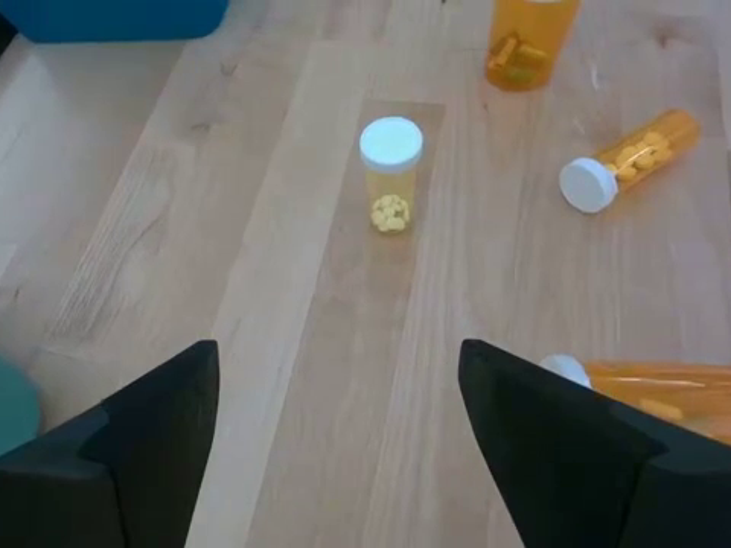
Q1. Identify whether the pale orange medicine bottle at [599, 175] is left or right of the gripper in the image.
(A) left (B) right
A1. B

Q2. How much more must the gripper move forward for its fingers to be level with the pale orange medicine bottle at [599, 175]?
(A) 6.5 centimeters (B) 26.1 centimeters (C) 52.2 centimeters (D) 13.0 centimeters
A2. D

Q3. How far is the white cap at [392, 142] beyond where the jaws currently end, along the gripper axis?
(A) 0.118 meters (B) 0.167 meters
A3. A

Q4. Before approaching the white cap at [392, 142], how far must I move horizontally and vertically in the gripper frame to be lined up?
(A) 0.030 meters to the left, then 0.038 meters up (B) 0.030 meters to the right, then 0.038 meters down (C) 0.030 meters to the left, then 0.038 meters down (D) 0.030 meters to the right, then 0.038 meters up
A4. D

